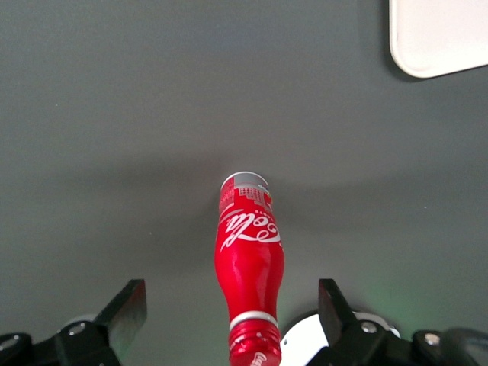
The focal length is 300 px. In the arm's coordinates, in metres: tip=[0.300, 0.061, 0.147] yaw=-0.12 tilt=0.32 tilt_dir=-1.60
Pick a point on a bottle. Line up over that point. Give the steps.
Bottle: at (249, 252)
Where the gripper would land: (231, 224)
Offset right in the picture ≈ 0.012 m
Offset up in the picture ≈ -0.005 m
Picture right, in the arm's axes = (cos(yaw), sin(yaw)) = (cos(-0.12), sin(-0.12)) = (0.993, -0.120)
Picture up, in the arm's axes = (-sin(yaw), cos(yaw)) = (0.120, 0.993)
Move = offset right × picture right + offset up × picture up = 0.012 × (0.993, -0.120) + (-0.005) × (0.120, 0.993) = (0.011, -0.006) m
Goal = tip + move = (0.300, 0.061) + (0.011, -0.006) = (0.311, 0.055) m
Length of the move = √(0.011² + (-0.006)²) = 0.013 m
Already lined up (within 0.02 m)? 0.013 < 0.02, so yes
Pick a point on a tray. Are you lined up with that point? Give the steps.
Tray: at (439, 33)
Where the gripper would land: (231, 224)
Offset right in the picture ≈ 0.181 m
Offset up in the picture ≈ 0.120 m
Picture right, in the arm's axes = (cos(yaw), sin(yaw)) = (cos(-0.12), sin(-0.12)) = (0.993, -0.120)
Picture up, in the arm's axes = (-sin(yaw), cos(yaw)) = (0.120, 0.993)
Move = offset right × picture right + offset up × picture up = 0.181 × (0.993, -0.120) + 0.120 × (0.120, 0.993) = (0.194, 0.097) m
Goal = tip + move = (0.300, 0.061) + (0.194, 0.097) = (0.494, 0.158) m
Length of the move = √(0.194² + 0.097²) = 0.217 m
Lined up (within 0.02 m)? 0.217 ≥ 0.02, so no
